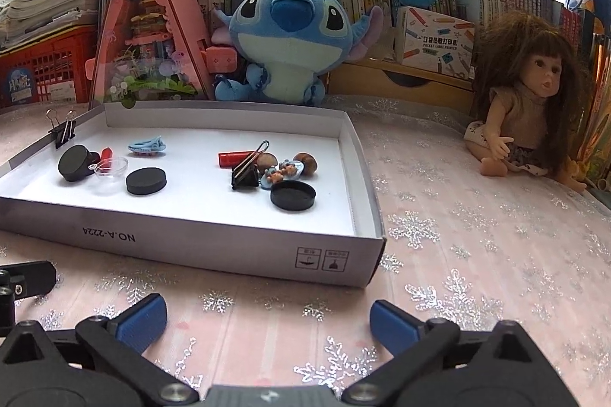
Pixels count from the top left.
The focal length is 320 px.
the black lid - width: 33 millimetres
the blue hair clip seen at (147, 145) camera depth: 282 millimetres
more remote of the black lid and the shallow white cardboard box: the black lid
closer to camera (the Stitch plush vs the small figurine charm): the small figurine charm
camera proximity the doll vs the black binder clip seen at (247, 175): the black binder clip
